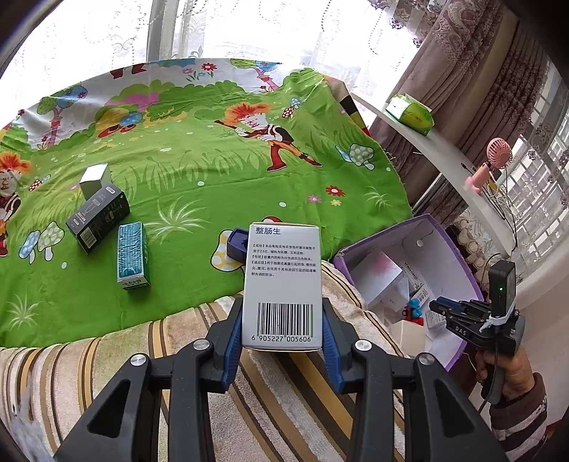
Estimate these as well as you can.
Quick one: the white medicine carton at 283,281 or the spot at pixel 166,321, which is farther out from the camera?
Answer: spot at pixel 166,321
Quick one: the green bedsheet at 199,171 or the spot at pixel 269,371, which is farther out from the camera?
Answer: green bedsheet at 199,171
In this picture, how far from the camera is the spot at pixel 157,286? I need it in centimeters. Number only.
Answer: 20.3
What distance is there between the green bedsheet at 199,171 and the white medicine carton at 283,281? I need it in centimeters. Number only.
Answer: 27.5
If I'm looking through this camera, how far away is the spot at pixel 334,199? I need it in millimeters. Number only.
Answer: 342
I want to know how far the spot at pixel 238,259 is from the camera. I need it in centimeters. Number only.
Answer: 23.8
